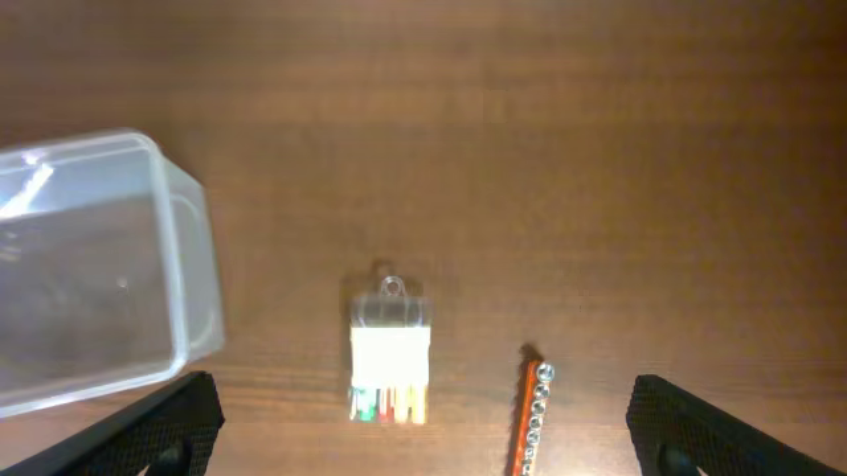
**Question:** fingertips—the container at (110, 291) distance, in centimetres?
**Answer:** 42.2 centimeters

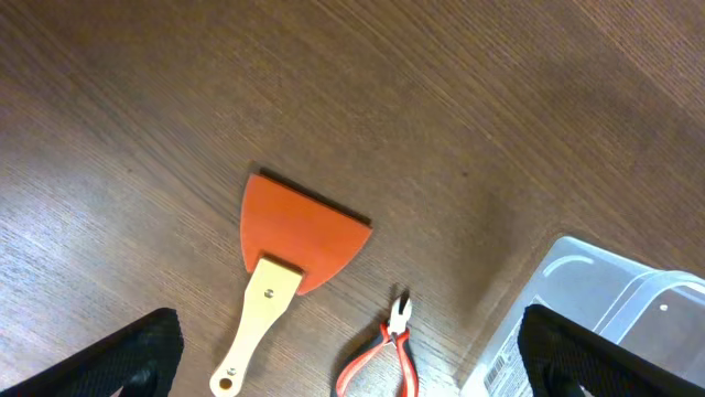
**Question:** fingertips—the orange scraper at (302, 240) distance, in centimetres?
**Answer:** 17.6 centimeters

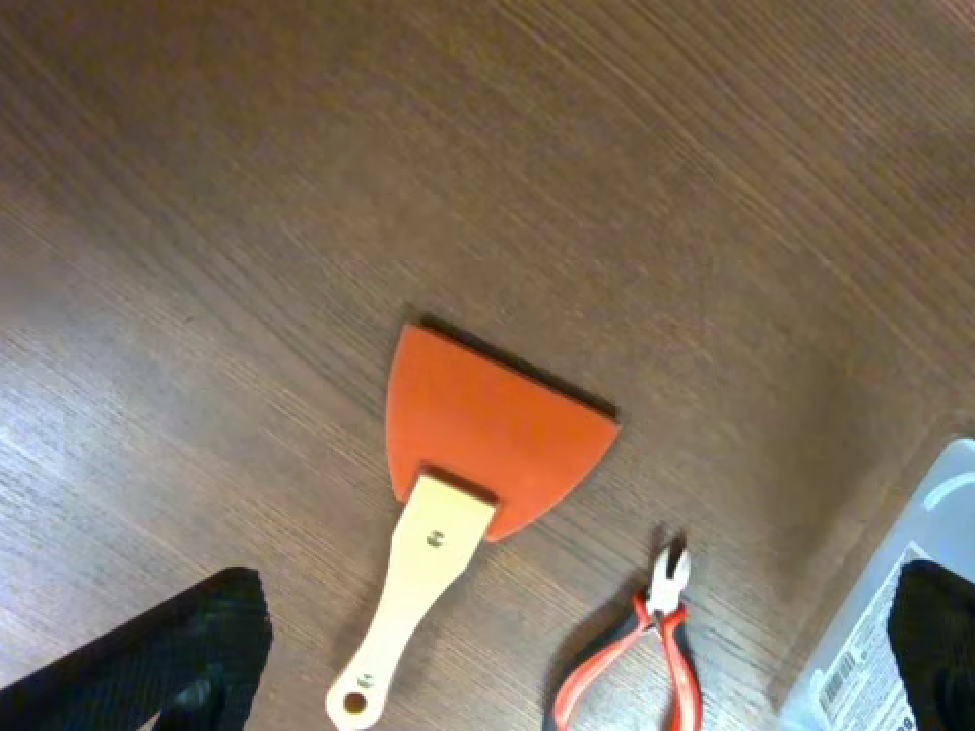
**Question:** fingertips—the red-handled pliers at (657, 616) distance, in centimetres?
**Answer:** 21.6 centimeters

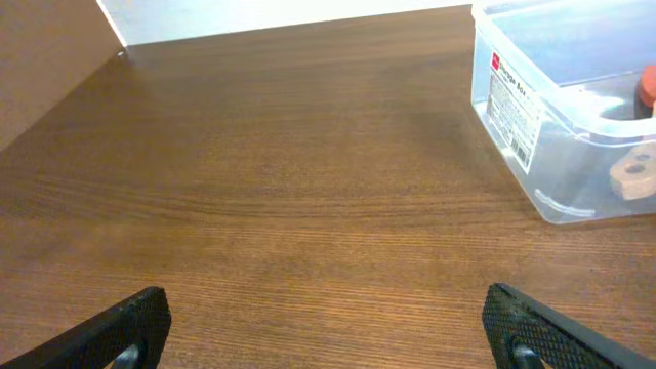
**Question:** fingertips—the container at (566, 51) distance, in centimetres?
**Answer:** 35.0 centimeters

